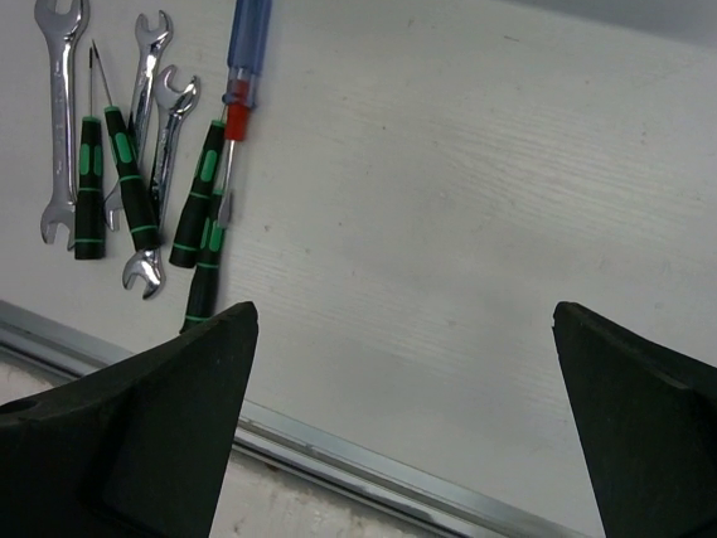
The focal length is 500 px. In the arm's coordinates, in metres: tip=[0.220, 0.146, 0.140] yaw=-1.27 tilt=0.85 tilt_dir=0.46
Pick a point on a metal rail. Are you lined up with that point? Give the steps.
Metal rail: pixel (379, 488)
Going straight down, the gripper lands at: (452, 274)
Gap right in the image ≈ -0.048 m
Gap up in the image ≈ -0.137 m
Image right, in the arm's axes = (cos(yaw), sin(yaw)) = (cos(-1.27), sin(-1.27)) = (0.296, -0.955)
Image up, in the arm's axes = (-sin(yaw), cos(yaw)) = (0.955, 0.296)
Move = gap right × image right + gap up × image up = -0.048 × (0.296, -0.955) + (-0.137) × (0.955, 0.296) = (-0.145, 0.005) m
New position = tip + move = (0.220, 0.146) + (-0.145, 0.005) = (0.075, 0.151) m
Distance to move = √((-0.145)² + 0.005²) = 0.145 m
Lined up (within 0.02 m)? 0.145 ≥ 0.02, so no
